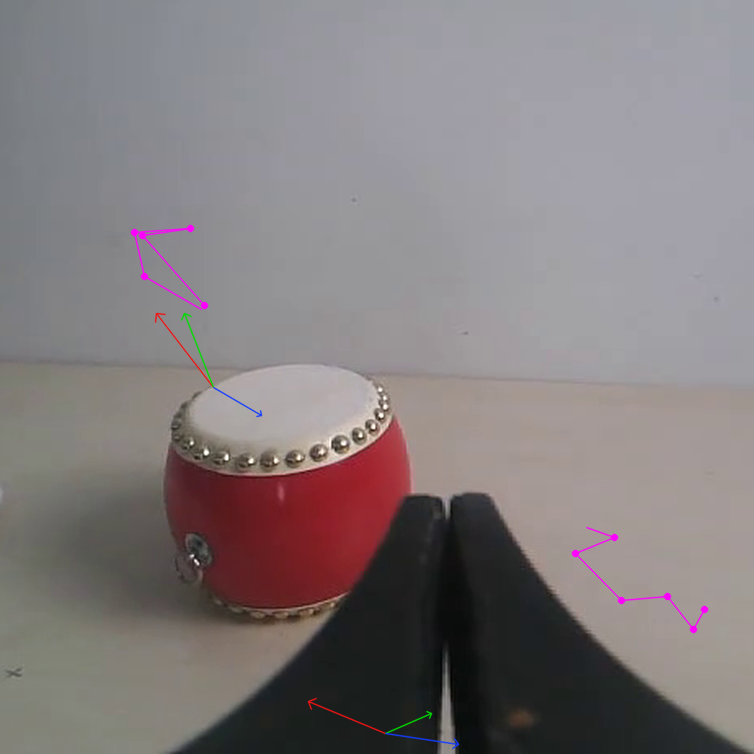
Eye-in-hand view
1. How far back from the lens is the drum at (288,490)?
It's roughly 397 millimeters from the lens.
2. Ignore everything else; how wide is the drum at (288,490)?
Roughly 131 millimeters.
